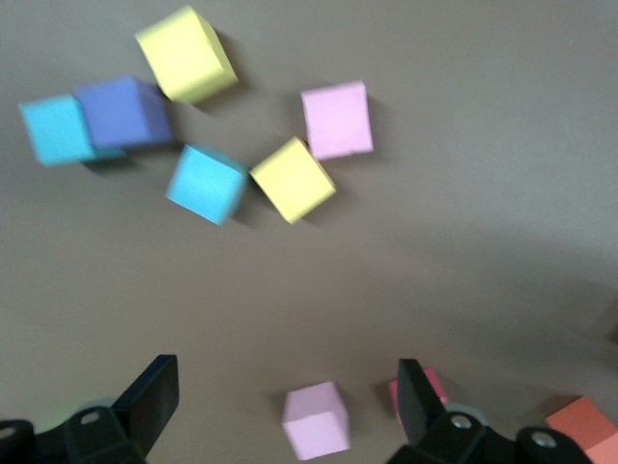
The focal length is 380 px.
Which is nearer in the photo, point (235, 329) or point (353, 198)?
point (353, 198)

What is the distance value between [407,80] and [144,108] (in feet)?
0.912

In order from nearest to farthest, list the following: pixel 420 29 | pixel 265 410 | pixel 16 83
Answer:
pixel 420 29
pixel 16 83
pixel 265 410

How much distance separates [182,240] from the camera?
1.514 ft

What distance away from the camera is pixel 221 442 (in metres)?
0.534

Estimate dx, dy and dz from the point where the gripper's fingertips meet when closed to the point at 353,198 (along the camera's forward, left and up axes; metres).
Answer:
(0.275, -0.059, 0.106)

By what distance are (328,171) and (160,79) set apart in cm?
19.7

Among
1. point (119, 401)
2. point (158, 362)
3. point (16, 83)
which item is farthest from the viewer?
point (16, 83)

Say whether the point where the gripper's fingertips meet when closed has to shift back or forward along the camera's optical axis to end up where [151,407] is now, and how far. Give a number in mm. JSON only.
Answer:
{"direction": "back", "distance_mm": 39}

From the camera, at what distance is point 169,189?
44.6cm

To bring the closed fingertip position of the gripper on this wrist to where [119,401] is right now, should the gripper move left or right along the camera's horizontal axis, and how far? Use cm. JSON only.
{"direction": "left", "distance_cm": 4.9}

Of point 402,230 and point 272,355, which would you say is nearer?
point 402,230

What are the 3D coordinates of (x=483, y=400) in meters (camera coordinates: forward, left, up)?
(0.495, -0.228, -0.219)

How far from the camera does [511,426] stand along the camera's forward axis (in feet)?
1.649

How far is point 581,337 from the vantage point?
1.529 feet

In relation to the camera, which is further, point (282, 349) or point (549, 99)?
point (282, 349)

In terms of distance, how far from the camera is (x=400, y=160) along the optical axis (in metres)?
0.426

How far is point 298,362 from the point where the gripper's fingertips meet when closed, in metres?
0.348

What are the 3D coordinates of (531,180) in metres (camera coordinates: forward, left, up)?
(0.423, -0.250, 0.064)

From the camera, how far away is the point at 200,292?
0.478m

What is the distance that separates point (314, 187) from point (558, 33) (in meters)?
0.300

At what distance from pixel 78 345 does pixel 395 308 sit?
429mm

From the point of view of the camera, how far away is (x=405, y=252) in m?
0.451

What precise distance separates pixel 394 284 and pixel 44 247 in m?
0.445

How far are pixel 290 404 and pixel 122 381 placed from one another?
0.785ft

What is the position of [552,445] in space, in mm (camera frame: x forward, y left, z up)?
(93, -60, -52)

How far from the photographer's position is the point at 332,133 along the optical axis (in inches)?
14.34
